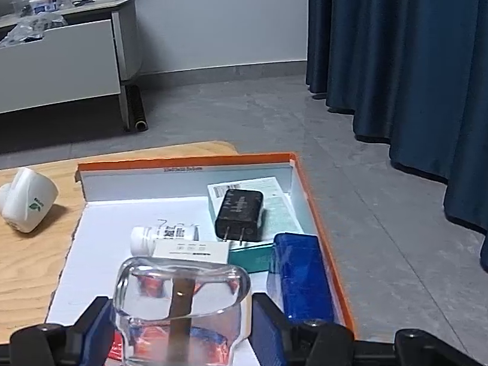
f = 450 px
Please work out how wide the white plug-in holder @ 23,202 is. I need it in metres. 0.049 meters.
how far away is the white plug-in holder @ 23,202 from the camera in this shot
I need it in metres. 0.408 meters.
